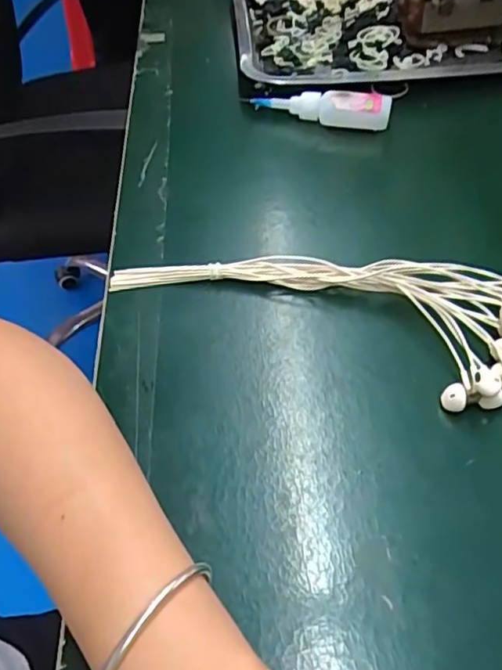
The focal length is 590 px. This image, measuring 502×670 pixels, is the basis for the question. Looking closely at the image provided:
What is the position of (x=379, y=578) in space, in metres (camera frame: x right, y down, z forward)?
(0.061, 0.116, 0.278)

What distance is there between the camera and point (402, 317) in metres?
0.387

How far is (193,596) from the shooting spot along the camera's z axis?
8.24 inches

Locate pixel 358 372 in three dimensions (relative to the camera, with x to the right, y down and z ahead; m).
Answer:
(0.064, 0.023, 0.359)

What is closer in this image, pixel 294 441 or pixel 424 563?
pixel 424 563

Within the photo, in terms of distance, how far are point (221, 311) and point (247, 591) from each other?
182 mm

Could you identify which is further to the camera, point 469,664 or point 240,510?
point 240,510

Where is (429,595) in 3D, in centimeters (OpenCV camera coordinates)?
(8.2, 12.1, 27.2)

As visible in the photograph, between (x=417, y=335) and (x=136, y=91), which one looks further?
(x=136, y=91)

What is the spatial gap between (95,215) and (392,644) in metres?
0.761

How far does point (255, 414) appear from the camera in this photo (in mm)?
341

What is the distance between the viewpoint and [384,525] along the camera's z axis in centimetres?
29.5

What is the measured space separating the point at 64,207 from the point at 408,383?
0.669 metres

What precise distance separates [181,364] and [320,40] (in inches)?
16.19

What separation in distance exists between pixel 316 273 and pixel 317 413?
0.332 feet

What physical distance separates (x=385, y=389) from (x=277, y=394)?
63 millimetres

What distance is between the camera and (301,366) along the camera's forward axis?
361mm

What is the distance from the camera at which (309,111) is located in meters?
0.517

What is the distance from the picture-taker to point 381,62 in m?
0.578

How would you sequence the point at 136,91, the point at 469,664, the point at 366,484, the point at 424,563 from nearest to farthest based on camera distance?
1. the point at 469,664
2. the point at 424,563
3. the point at 366,484
4. the point at 136,91

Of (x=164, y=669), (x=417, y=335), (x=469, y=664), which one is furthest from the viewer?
(x=417, y=335)

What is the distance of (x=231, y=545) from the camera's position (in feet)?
0.948

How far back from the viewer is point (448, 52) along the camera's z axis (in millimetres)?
591
